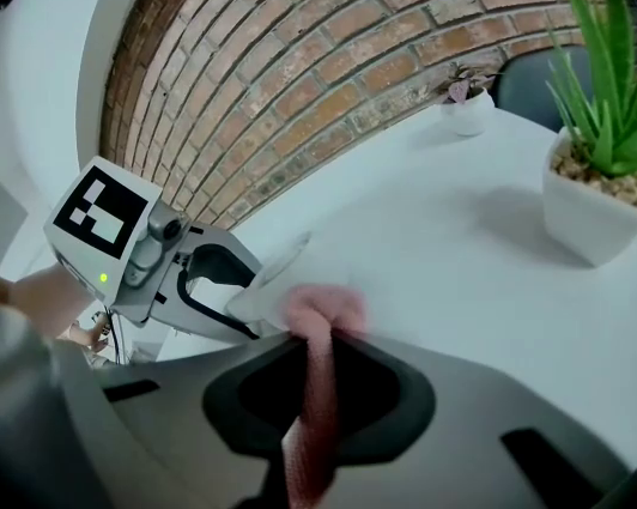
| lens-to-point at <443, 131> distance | 17.8 cm. |
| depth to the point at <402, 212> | 14.9 cm. |
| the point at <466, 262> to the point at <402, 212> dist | 7.5 cm. |
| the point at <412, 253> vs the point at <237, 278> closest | The point at <412, 253>. |
